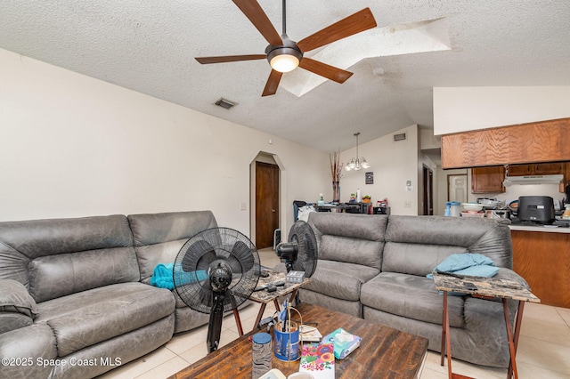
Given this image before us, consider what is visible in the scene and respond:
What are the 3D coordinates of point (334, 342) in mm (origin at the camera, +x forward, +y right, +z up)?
(1311, 258, -797)

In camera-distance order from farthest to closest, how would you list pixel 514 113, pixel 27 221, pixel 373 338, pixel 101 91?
pixel 514 113 → pixel 101 91 → pixel 27 221 → pixel 373 338

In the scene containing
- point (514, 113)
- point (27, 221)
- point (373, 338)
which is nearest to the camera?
point (373, 338)

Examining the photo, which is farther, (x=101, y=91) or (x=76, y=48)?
(x=101, y=91)

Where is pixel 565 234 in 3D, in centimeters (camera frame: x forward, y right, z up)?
(276, 309, -49)

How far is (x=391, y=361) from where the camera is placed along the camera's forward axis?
49.0 inches

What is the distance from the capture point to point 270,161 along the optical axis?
19.1 feet

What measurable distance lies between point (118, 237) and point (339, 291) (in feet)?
7.10

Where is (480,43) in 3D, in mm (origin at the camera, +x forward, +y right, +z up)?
(2254, 1755, 1315)

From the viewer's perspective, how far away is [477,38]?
2.19 meters

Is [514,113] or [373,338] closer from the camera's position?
[373,338]

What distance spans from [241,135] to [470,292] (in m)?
3.60

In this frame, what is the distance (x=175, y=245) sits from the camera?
2777 millimetres

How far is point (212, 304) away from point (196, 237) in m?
0.38

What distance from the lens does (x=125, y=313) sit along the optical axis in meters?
1.75

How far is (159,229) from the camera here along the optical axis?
2713 mm

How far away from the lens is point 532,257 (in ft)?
9.66

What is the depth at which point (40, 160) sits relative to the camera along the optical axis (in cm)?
228

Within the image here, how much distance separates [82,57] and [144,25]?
2.47 ft

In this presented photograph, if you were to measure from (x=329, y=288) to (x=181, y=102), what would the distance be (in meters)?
2.87

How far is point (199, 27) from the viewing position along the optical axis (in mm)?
2135

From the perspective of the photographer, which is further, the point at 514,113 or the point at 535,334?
the point at 514,113

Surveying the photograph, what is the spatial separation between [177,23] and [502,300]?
10.5 feet
